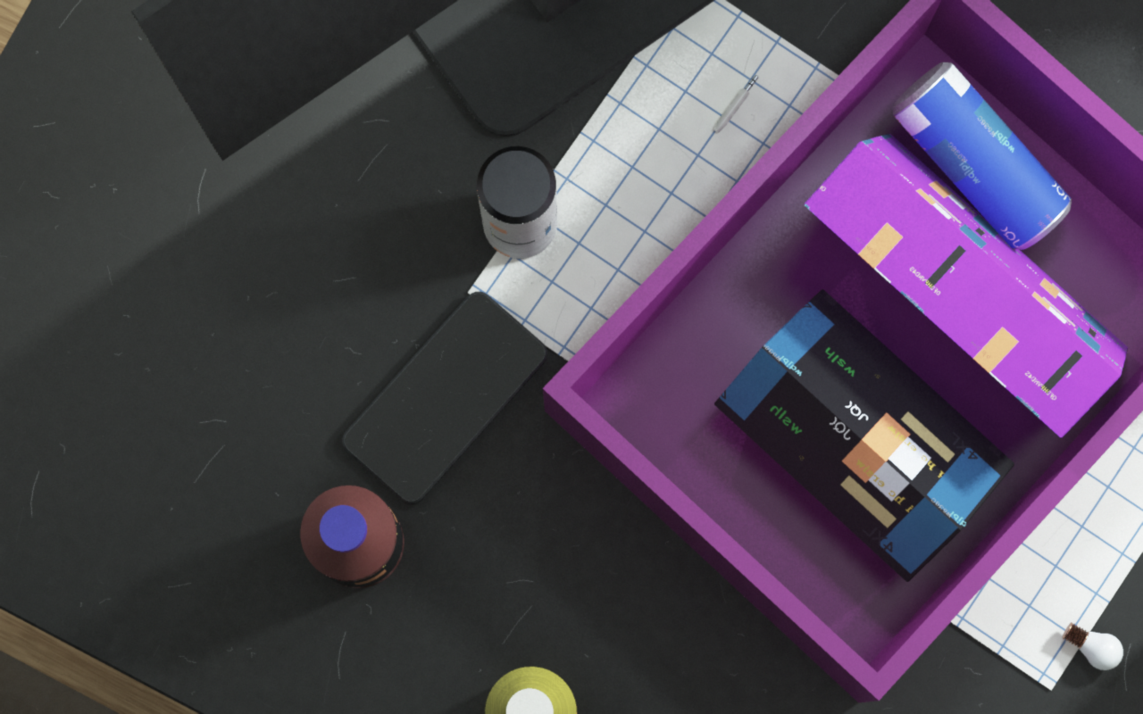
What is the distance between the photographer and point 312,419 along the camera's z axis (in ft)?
5.984

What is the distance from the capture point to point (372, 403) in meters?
1.815

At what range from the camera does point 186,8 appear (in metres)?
1.433

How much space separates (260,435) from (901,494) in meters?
0.454

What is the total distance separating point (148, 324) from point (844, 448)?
503 mm

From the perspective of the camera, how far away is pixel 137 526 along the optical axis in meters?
1.813

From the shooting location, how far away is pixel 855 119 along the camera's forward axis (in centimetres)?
185.3

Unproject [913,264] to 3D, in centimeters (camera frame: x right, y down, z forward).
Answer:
(22.3, -6.0, 168.1)

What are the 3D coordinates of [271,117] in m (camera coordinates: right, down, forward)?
(-0.201, -0.161, 1.725)

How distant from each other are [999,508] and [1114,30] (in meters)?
0.359

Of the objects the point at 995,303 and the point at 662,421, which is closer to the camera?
the point at 995,303

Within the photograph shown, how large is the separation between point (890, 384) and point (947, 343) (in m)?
0.093

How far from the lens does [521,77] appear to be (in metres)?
1.847

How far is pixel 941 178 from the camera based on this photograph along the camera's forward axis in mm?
1846

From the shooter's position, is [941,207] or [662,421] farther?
[662,421]

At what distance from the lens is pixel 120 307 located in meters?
1.836

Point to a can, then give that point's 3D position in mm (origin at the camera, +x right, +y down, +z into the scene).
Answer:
(982,156), at (280, -137, 1756)
